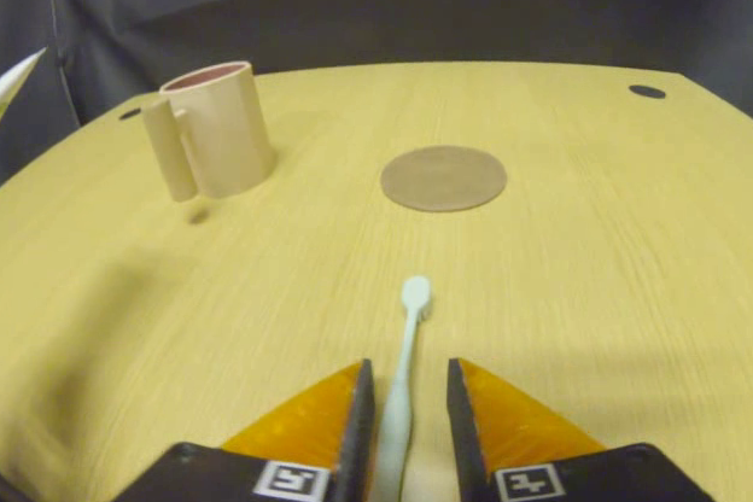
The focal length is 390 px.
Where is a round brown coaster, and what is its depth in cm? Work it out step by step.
Position in the image: (438, 177)
Edge pixels: (381, 179), (506, 179)
Span in the image = 506 − 381 = 125 px
Actual span ≈ 9.6 cm
Distance = focal length × actual span ÷ span in the image = 390 × 9.6 ÷ 125 = 30.0 cm
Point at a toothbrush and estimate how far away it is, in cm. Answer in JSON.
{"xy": [390, 483], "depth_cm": 10.2}
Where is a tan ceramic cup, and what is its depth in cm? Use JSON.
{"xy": [206, 133], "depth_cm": 25.9}
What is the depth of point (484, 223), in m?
0.245
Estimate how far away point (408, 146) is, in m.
0.346
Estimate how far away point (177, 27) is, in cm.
59.6
